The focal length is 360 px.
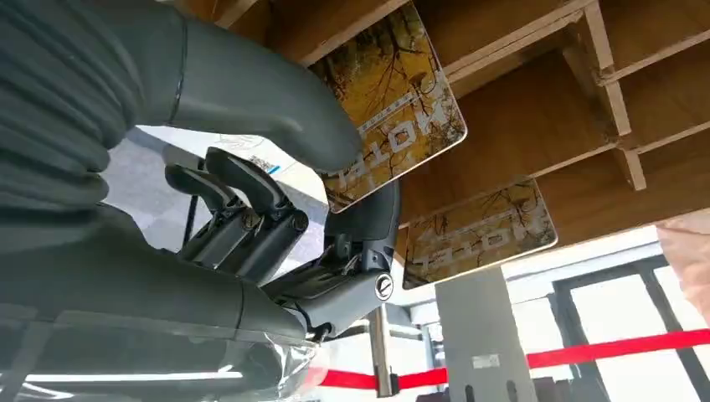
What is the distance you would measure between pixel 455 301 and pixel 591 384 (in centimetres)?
40.6

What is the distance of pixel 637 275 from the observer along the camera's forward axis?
284.8 centimetres

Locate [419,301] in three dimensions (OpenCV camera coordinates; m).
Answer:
(0.623, 0.962, 3.555)

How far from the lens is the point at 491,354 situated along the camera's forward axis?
91.8 centimetres

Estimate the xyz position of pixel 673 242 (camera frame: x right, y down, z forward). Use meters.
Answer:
(0.568, 0.069, 0.640)

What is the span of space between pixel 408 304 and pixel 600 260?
5.553 ft

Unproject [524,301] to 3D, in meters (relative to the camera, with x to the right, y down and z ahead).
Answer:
(1.516, 0.880, 3.234)

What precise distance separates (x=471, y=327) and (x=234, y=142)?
0.91m

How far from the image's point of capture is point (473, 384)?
2.960 ft

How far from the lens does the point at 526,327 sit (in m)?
3.16

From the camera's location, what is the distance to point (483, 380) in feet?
2.94

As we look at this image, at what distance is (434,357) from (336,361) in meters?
1.24

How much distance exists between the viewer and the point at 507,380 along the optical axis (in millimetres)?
877

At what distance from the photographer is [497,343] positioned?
92.6 cm

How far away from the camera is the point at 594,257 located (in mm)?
2837

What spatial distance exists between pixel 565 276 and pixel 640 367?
770mm

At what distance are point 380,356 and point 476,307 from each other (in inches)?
18.57

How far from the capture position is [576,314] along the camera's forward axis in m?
2.99
